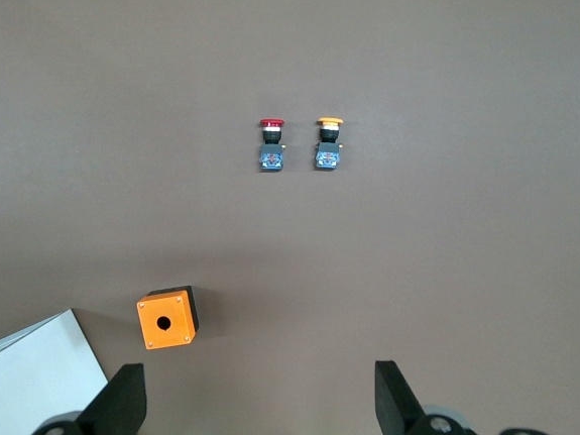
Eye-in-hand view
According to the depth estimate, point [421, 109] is 25 in from the camera.
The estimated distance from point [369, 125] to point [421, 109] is 3 in.
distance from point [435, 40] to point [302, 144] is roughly 10 in
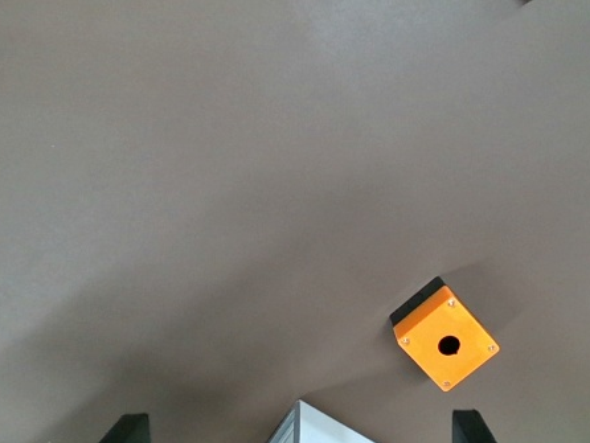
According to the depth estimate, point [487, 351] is 19 in from the camera.
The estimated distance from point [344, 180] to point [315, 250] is 3 in.
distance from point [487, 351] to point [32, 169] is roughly 19 in
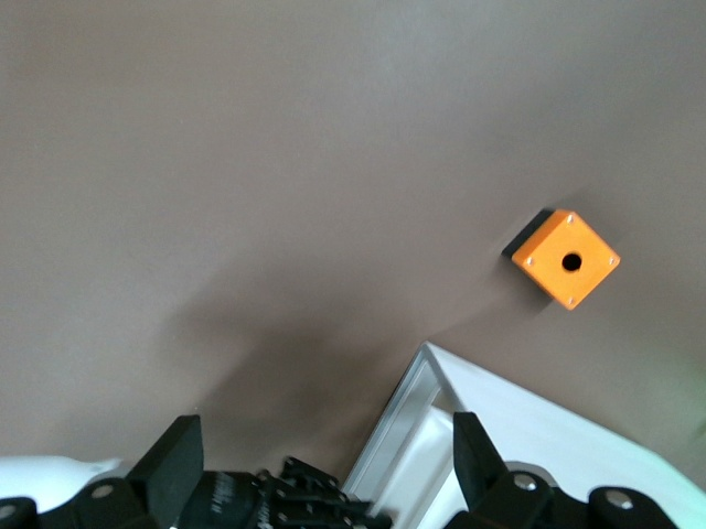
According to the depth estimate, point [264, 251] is 19 in from the camera.
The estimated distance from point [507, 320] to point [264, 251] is 12 in.
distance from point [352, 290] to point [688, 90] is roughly 17 in
